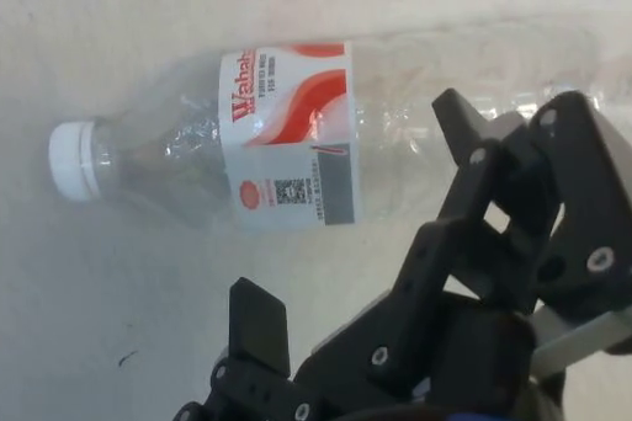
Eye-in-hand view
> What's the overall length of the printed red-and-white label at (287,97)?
6.8cm.
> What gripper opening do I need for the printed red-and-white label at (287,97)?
4.7cm.
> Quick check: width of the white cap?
1.8cm.
